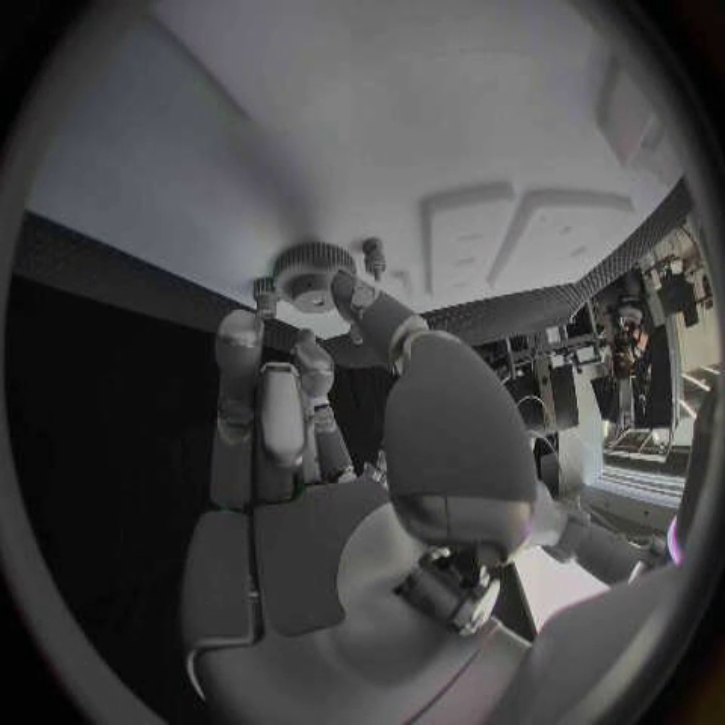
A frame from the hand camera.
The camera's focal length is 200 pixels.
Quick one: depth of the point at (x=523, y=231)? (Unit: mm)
100 mm
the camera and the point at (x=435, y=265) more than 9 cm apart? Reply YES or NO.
YES
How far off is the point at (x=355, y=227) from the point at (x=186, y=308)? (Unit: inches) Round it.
7 in
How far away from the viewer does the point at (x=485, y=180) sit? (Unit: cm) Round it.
7 cm
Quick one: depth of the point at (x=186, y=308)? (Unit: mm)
154 mm
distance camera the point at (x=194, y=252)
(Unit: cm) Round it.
9 cm
